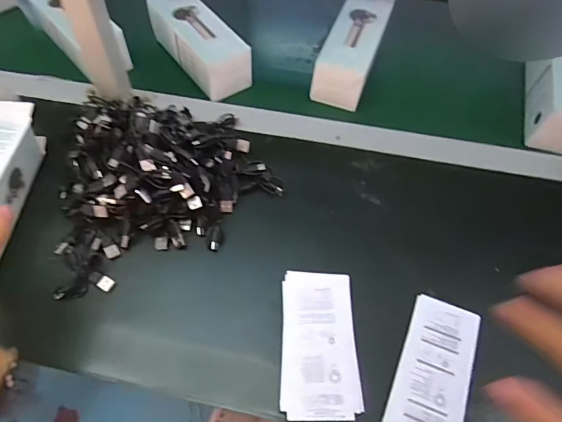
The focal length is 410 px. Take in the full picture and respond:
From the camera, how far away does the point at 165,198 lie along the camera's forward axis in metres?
0.398

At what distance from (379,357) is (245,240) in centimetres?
16.8

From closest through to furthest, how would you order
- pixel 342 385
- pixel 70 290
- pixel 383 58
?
pixel 342 385, pixel 70 290, pixel 383 58

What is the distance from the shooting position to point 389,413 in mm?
351

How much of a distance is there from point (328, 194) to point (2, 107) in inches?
14.38

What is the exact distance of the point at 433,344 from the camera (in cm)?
38.1

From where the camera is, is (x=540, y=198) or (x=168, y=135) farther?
(x=540, y=198)

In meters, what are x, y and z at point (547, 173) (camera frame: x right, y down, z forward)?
(0.299, -0.042, 0.484)

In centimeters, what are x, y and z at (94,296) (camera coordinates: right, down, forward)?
(-18.0, 8.2, 38.6)

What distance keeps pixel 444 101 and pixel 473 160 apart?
7.91 inches

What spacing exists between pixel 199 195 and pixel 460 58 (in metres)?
0.463

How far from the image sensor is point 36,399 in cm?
97.8

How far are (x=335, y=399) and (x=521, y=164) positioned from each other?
1.118 feet

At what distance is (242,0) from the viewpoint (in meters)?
0.696

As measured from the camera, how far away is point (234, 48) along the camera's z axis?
1.680ft

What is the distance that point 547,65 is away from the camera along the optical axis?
51.2cm

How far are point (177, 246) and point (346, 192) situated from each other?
191 mm

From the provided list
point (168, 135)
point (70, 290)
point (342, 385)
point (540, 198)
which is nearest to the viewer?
point (342, 385)

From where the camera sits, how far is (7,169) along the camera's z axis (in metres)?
0.397

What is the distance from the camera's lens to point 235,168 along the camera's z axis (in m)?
0.443

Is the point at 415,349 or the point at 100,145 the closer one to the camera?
the point at 415,349

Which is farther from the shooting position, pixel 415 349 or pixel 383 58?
pixel 383 58

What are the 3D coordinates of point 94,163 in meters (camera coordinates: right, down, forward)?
(-0.198, -0.051, 0.431)
